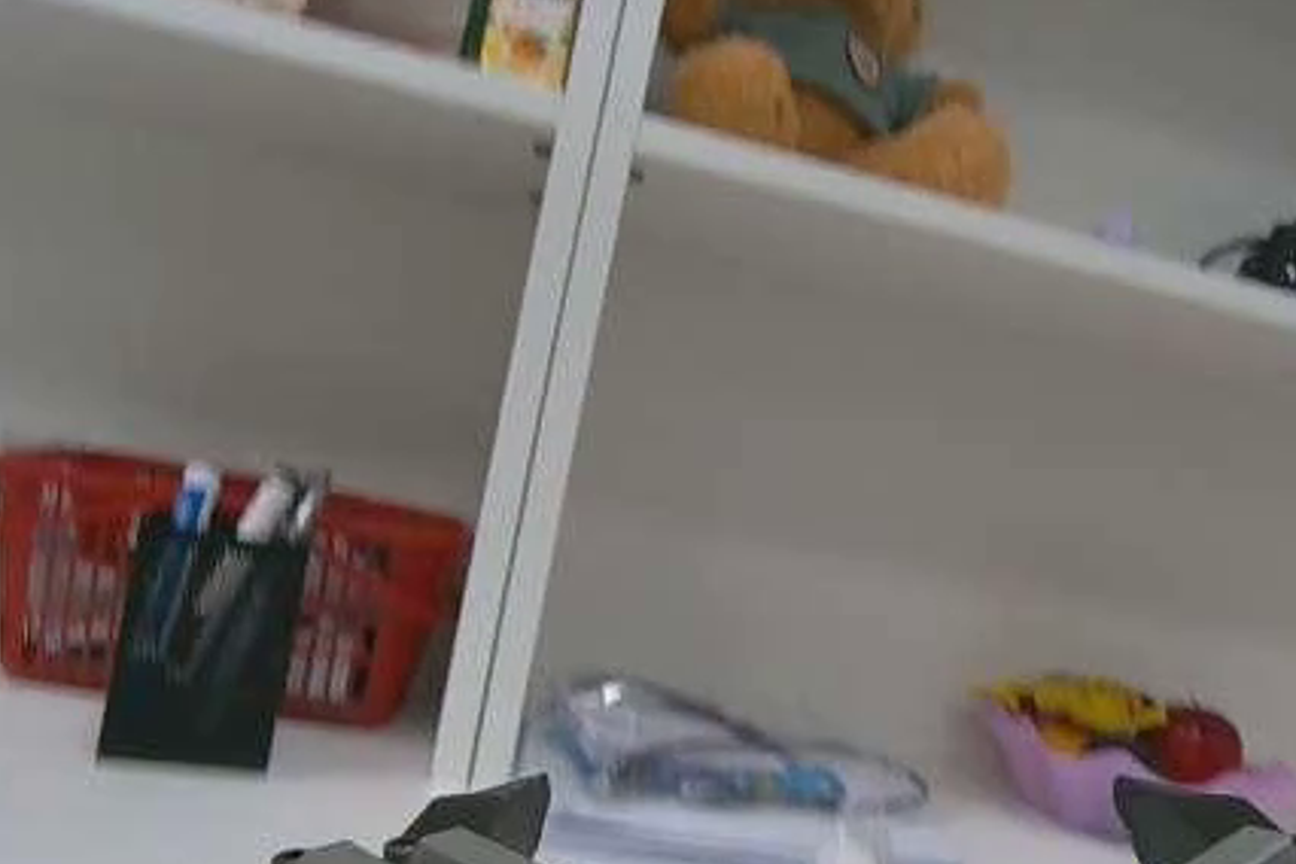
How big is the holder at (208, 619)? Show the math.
Physical span: about 10.4 cm
Opposite edges: (183, 761), (224, 533)
Span in the image = sqrt((224 - 183)^2 + (761 - 533)^2) = 232 px
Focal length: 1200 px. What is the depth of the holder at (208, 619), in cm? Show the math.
Distance from the camera = focal length * physical span / span in the image = 1200 * 10.4 / 232 = 53.8 cm
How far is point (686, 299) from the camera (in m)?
0.830
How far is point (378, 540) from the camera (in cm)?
62.8
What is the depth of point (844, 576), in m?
0.875
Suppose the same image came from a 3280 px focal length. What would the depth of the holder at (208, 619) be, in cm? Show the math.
Distance from the camera = focal length * physical span / span in the image = 3280 * 10.4 / 232 = 147.0 cm
